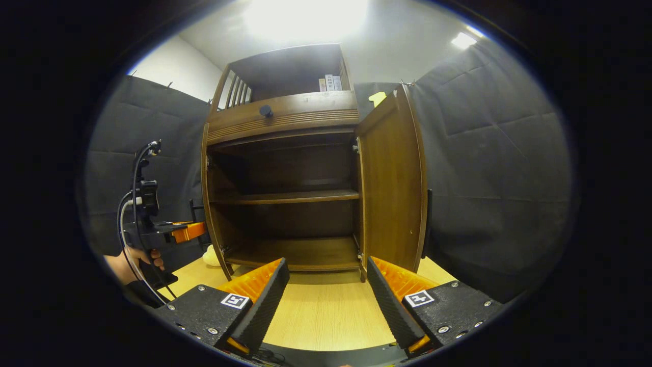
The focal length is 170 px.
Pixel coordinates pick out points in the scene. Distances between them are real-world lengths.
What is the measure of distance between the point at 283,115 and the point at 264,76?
1.715 ft

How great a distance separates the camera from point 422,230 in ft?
0.656

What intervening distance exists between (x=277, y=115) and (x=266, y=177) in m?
0.466

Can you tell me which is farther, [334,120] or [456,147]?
[456,147]

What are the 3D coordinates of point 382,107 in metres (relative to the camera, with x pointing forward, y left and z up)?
(0.273, -0.108, 0.178)

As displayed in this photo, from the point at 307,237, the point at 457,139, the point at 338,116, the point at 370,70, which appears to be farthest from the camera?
the point at 370,70

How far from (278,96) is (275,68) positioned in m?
0.205

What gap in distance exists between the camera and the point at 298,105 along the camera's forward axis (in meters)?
0.454

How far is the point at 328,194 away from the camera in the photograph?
55.9 cm

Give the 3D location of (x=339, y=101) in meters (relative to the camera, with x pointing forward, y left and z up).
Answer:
(0.453, -0.039, 0.307)

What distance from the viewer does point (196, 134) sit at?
0.859 m

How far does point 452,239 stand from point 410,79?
1473mm

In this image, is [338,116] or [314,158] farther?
[314,158]

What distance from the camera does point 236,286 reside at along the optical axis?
3.27 inches

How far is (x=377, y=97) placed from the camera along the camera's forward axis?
1.112 meters

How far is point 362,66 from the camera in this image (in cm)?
111.1

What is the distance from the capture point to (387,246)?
31.9 cm

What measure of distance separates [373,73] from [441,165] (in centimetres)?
112.9

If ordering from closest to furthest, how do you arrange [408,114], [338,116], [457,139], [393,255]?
[408,114] → [393,255] → [338,116] → [457,139]

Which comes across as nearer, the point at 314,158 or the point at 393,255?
the point at 393,255

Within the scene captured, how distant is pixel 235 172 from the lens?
0.697 metres

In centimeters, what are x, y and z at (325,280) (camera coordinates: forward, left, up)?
(57.1, 0.8, -43.5)

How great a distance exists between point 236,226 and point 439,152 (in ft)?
3.818
